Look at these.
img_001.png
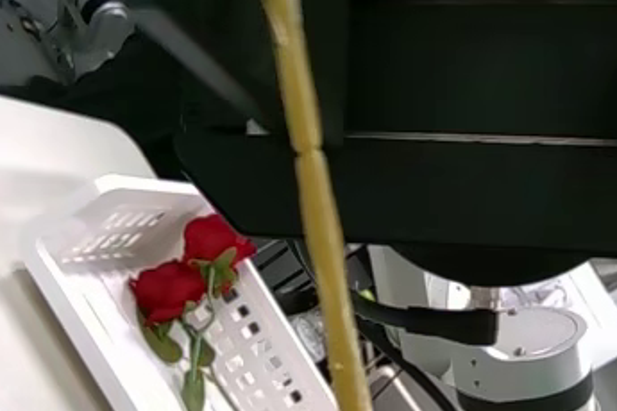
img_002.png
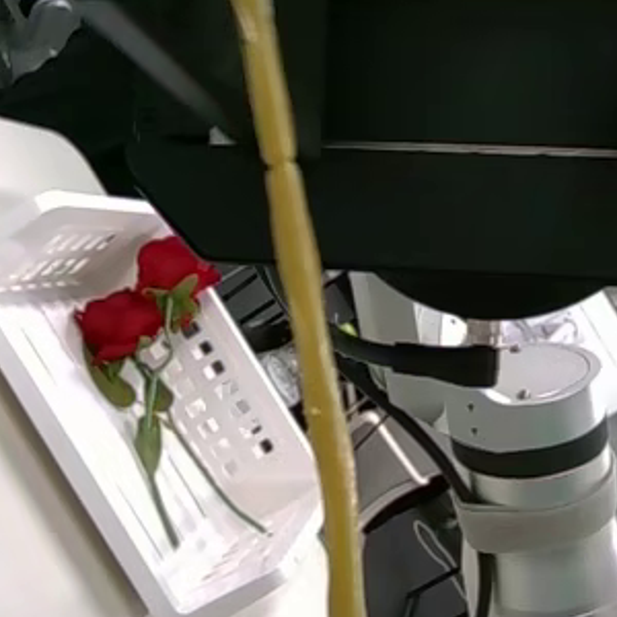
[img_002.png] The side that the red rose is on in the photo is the left.
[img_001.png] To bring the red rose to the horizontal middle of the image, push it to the right.
